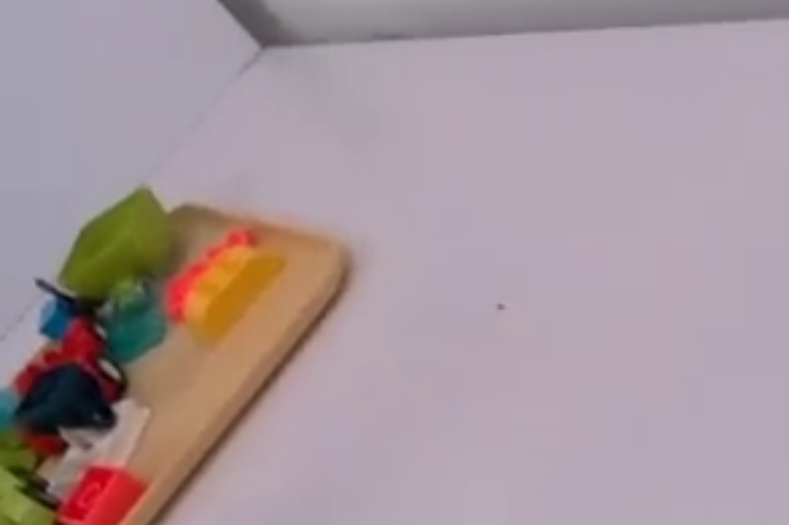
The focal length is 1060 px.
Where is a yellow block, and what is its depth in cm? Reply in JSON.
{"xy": [227, 286], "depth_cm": 58.8}
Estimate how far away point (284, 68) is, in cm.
85.9
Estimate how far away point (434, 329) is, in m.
0.48
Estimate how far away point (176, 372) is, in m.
0.59
